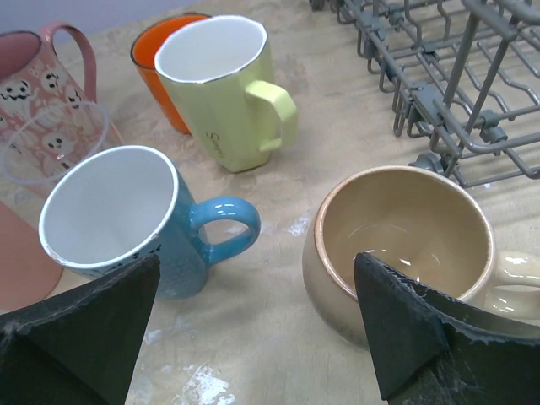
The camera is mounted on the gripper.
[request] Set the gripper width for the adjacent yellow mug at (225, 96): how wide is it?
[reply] 75 mm
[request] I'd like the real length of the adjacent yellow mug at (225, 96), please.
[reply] 125 mm
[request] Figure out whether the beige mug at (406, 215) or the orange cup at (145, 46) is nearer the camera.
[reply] the beige mug
